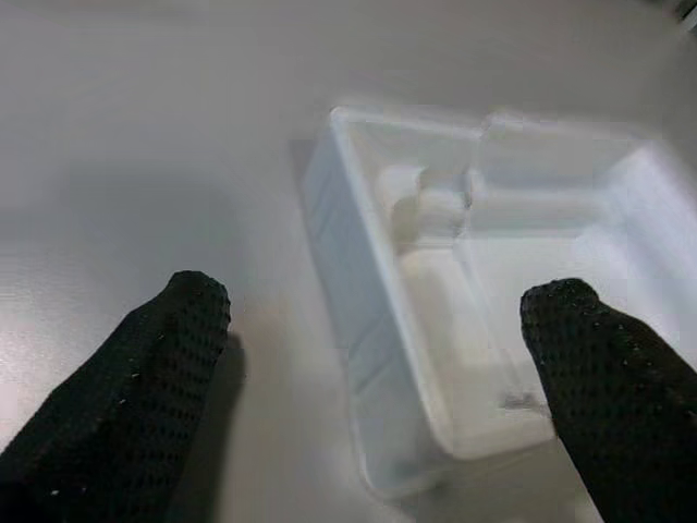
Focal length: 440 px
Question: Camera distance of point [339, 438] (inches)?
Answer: The camera is 4.2 in from point [339, 438].

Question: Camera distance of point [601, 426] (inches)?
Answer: The camera is 2.8 in from point [601, 426].

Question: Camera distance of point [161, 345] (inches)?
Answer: The camera is 2.6 in from point [161, 345].

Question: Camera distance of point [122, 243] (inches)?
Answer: The camera is 4.5 in from point [122, 243].

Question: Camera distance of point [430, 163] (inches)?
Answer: The camera is 5.8 in from point [430, 163].

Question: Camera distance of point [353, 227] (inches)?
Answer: The camera is 4.4 in from point [353, 227].

